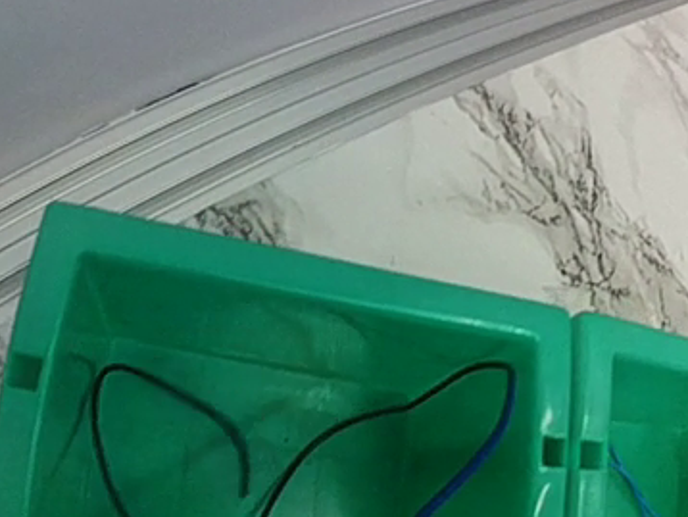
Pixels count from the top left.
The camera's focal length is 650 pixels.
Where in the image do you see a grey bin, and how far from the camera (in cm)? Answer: not in the image
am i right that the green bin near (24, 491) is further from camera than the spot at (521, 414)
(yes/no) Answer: no
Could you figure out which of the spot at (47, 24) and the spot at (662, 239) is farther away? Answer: spot at (662, 239)
